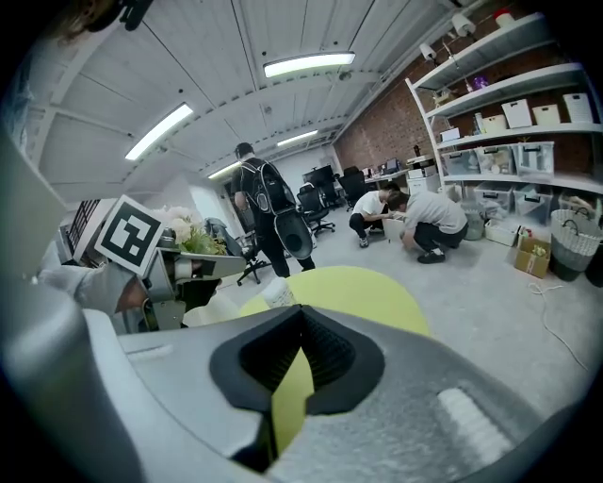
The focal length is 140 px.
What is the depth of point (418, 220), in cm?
105.5
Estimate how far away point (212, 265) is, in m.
0.169
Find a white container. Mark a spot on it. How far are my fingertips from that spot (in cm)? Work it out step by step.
Where the fingertips would meet: pixel (291, 305), depth ≈ 10.7 cm
White container: pixel (276, 293), depth ≈ 32.1 cm
Forward = object depth - fingertip depth = 32.1 - 10.7 = 21.4 cm
Right of the fingertips ≈ -4.9 cm
Down from the fingertips ≈ 7.7 cm
Distance = √(forward² + right² + down²) = √(21.4² + (-4.9)² + 7.7²) = 23.3 cm
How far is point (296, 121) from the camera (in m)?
3.269
